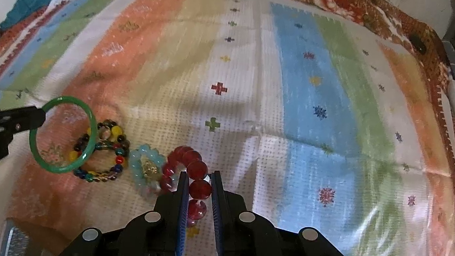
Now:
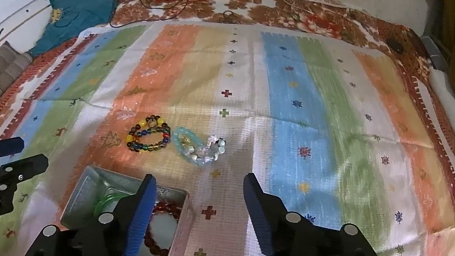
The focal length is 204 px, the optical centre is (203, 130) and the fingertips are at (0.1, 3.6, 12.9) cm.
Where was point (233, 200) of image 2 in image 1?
out of view
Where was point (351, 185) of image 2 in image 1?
[373, 239]
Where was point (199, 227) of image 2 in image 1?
out of view
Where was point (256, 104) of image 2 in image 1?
[263, 110]
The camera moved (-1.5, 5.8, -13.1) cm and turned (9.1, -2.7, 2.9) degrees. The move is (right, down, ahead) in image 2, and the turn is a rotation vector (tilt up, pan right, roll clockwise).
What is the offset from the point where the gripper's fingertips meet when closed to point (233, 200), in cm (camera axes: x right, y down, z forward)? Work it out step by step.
Match in image 1: out of view, so can't triangulate
Depth: about 25.3 cm
Right of the camera: about 3.9 cm
Down from the camera: about 9.1 cm
From the fingertips = (right, down, depth) - fingertips = (3.9, 9.1, 25.3) - (0.1, 3.6, 12.9) = (3.8, 5.5, 12.4) cm
Between the fingers? no
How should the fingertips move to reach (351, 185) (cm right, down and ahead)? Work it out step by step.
Match in image 1: (373, 239)
Lens distortion: too large to triangulate
Depth: about 25.2 cm
Right of the camera: about 23.5 cm
Down from the camera: about 8.7 cm
From the fingertips = (right, down, depth) - fingertips = (23.5, 8.7, 25.2) - (0.1, 3.6, 12.9) = (23.4, 5.1, 12.3) cm
Between the fingers? no
